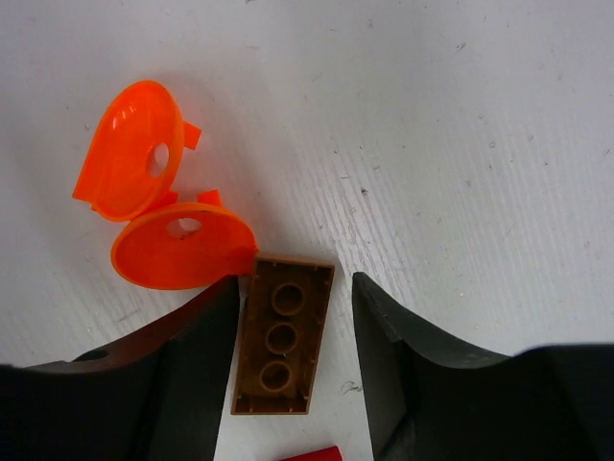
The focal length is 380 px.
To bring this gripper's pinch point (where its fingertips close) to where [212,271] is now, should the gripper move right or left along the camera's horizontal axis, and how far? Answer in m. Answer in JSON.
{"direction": "left", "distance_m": 0.032}

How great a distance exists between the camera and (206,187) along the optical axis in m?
0.146

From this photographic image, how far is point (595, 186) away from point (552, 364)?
7.40 inches

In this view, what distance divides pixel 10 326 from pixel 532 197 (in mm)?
223

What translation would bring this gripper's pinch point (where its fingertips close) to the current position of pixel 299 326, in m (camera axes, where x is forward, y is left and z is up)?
(0.001, -0.002, -0.017)

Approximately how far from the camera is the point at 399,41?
0.497 ft

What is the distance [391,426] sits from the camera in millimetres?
76

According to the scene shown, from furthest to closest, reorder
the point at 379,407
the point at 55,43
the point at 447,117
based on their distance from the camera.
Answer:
the point at 447,117
the point at 55,43
the point at 379,407

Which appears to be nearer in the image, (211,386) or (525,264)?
(211,386)

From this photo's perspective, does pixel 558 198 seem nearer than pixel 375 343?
No

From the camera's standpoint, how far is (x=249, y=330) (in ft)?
0.482

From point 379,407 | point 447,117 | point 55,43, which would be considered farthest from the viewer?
point 447,117

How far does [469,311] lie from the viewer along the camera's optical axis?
175 millimetres

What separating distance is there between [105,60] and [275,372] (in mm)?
133

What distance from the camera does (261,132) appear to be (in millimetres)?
147

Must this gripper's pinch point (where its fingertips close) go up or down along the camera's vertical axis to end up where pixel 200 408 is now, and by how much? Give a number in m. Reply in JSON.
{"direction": "down", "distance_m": 0.024}

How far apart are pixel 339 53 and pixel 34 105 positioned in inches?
4.43

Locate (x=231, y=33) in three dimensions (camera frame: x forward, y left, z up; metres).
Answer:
(0.140, 0.029, 0.074)

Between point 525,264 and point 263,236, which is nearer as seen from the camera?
point 263,236

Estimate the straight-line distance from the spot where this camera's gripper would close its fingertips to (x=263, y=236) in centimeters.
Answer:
2.2

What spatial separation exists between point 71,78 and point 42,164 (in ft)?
0.106

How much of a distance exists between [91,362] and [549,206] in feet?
0.618

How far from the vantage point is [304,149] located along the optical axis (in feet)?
0.494

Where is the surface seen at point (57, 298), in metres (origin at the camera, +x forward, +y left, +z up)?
(0.142, 0.095, -0.025)

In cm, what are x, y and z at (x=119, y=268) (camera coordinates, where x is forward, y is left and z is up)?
(12.5, 6.3, -1.2)

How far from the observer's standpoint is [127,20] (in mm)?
133

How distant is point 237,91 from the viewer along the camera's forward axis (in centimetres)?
14.3
